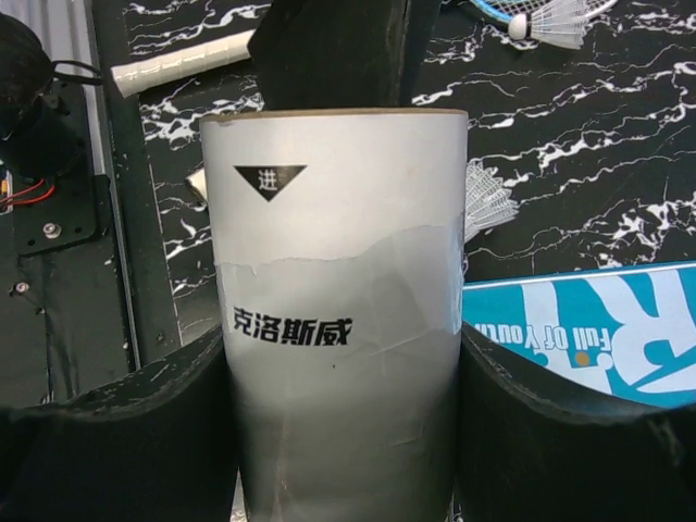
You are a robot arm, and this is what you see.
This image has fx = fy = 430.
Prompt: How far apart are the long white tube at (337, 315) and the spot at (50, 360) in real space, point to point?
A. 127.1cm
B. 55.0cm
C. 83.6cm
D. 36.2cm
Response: D. 36.2cm

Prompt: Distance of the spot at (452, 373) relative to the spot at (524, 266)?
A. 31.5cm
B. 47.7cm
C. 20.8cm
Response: A. 31.5cm

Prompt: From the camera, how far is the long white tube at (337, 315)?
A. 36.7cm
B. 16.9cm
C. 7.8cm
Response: C. 7.8cm

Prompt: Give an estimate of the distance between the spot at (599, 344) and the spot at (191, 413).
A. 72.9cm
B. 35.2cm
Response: B. 35.2cm

